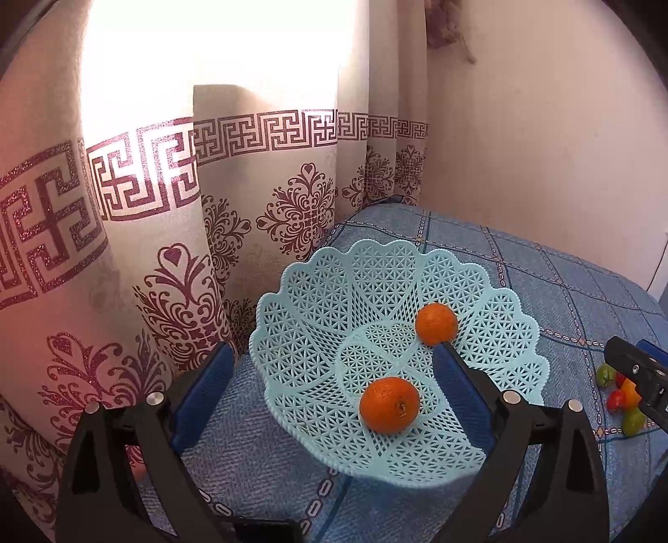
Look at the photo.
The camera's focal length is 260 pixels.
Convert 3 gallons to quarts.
12 quarts
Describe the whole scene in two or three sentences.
A scalloped, pale blue openwork basket holding two orange fruits rests on a surface covered in blue denim-like fabric with stitched lines. A light curtain with dark red key-pattern bands and ornate motifs hangs behind and to the left, with bright light coming through it. Dark gripper parts with blue pads reach in from the bottom and right, and a few small red, green and orange fruit-like items lie at the right.
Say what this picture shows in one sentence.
A light blue, lattice-patterned basket with two orange fruits in it sits on a blue denim-like cloth beside a patterned curtain, with gripper fingers in the foreground.
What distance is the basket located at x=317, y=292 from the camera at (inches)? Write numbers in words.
Nine inches.
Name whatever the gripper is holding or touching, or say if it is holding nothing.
Nothing clearly held
